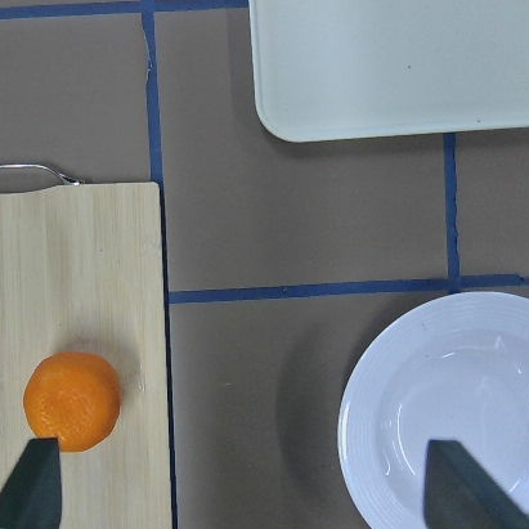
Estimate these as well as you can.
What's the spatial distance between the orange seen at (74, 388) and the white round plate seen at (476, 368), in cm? It's about 32.3 cm.
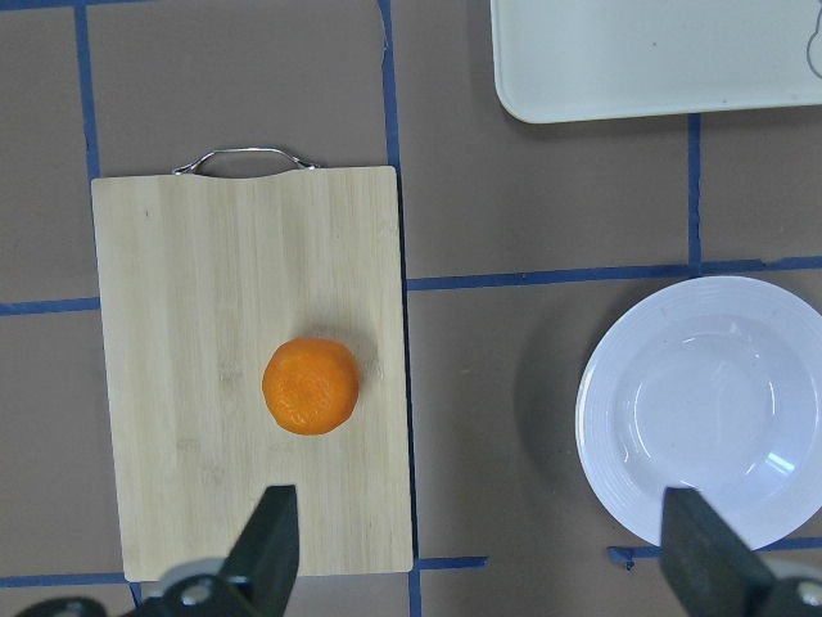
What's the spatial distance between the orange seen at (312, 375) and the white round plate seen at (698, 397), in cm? It's about 31.5 cm.
